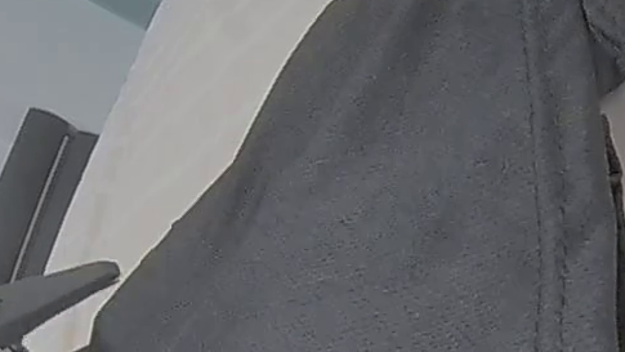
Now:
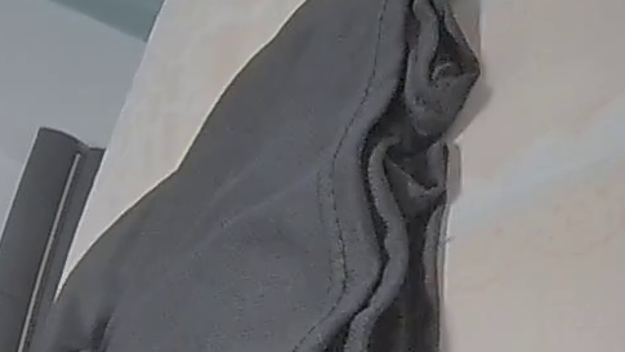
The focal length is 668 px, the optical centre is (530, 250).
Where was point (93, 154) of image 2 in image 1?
[84, 138]
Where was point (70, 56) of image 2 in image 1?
[65, 38]
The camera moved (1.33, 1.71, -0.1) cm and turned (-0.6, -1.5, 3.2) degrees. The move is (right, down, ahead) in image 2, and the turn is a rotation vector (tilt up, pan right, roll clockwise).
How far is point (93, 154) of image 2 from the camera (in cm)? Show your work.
In image 1: (84, 138)
Lens distortion: too large to triangulate
Estimated depth ~ 206.8 cm
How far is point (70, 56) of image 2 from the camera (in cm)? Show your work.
In image 1: (65, 38)
Lens distortion: too large to triangulate
Estimated depth ~ 205.7 cm
